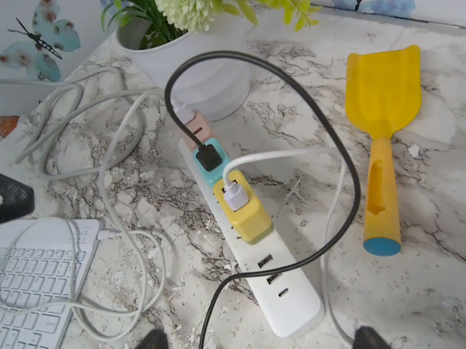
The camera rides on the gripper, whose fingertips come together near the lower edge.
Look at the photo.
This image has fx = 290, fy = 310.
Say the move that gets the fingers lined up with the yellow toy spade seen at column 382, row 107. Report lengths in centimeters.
The move is 12.6 centimetres to the right and 2.4 centimetres up.
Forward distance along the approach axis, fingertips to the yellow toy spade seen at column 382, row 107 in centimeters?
22.5 centimetres along the approach axis.
